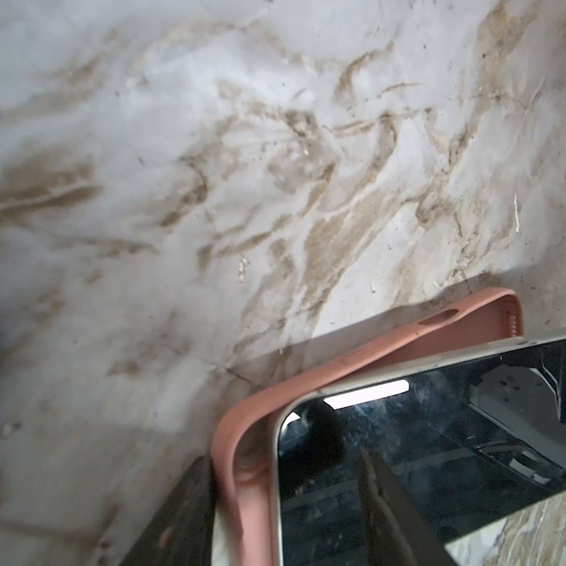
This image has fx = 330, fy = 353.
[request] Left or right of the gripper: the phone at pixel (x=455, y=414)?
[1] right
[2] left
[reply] 1
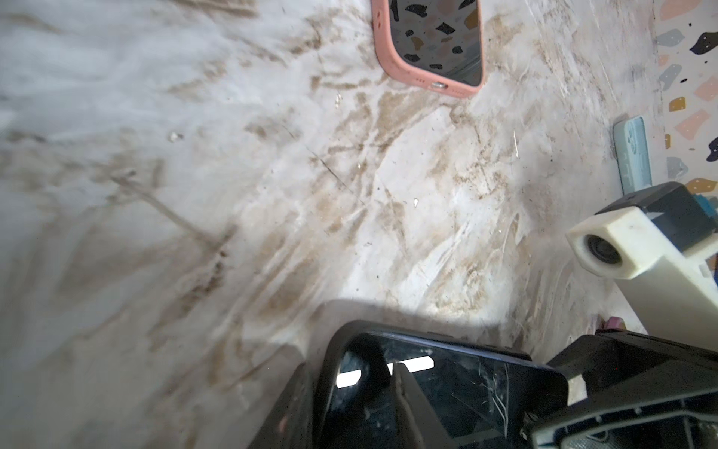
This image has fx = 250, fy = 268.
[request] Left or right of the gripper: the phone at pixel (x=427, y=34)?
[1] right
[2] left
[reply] 1
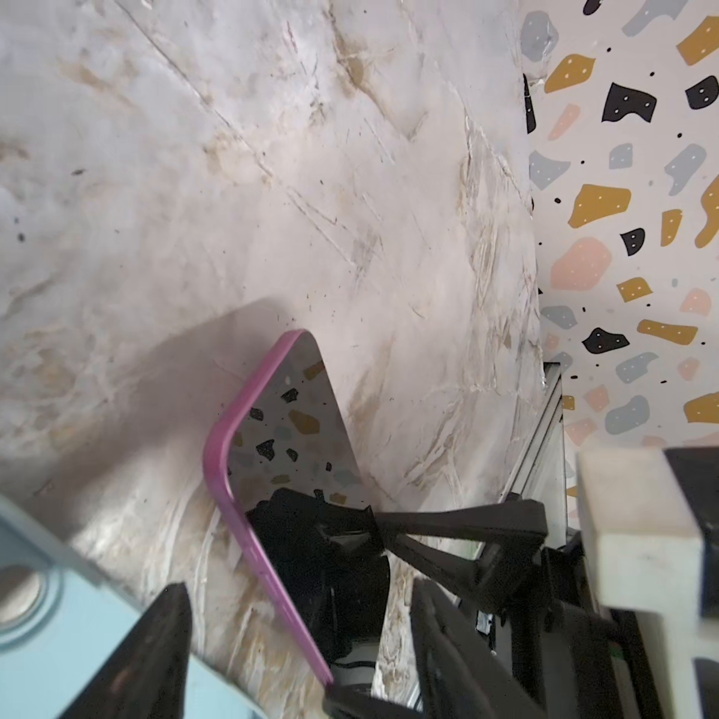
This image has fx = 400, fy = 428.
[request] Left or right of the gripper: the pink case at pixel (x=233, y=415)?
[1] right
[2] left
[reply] 2
